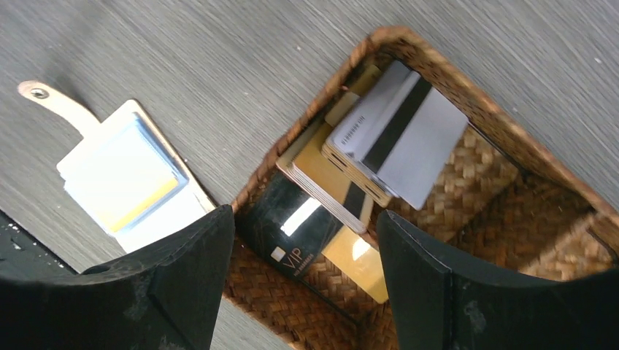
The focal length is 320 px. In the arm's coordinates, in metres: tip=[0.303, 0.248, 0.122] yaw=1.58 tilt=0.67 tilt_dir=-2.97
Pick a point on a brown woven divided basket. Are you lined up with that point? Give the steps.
Brown woven divided basket: at (512, 209)
Where the gripper would land, going straight down: (311, 196)
Gap right in the image ≈ 0.133 m
Gap up in the image ≈ -0.019 m
Image right, in the arm's axes = (cos(yaw), sin(yaw)) = (cos(1.58), sin(1.58)) = (-0.009, 1.000)
Image up, in the arm's axes = (-sin(yaw), cos(yaw)) = (-1.000, -0.009)
Move = gap right · image right + gap up · image up = 0.133 · (-0.009, 1.000) + (-0.019) · (-1.000, -0.009) = (0.018, 0.133) m
Goal = tip + move = (0.303, 0.248) + (0.018, 0.133) = (0.321, 0.381) m
Length of the move = √(0.018² + 0.133²) = 0.134 m
Lined up (within 0.02 m)? 0.134 ≥ 0.02, so no
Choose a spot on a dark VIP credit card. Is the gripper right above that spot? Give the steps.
Dark VIP credit card: at (287, 229)
Where the gripper would land, going straight down: (311, 196)
Gap right in the image ≈ -0.028 m
Gap up in the image ≈ -0.050 m
Image right, in the arm's axes = (cos(yaw), sin(yaw)) = (cos(1.58), sin(1.58)) = (-0.009, 1.000)
Image up, in the arm's axes = (-sin(yaw), cos(yaw)) = (-1.000, -0.009)
Move = gap right · image right + gap up · image up = -0.028 · (-0.009, 1.000) + (-0.050) · (-1.000, -0.009) = (0.050, -0.028) m
Goal = tip + move = (0.303, 0.248) + (0.050, -0.028) = (0.353, 0.220) m
Length of the move = √(0.050² + (-0.028)²) = 0.057 m
Lined up (within 0.02 m)? 0.057 ≥ 0.02, so no
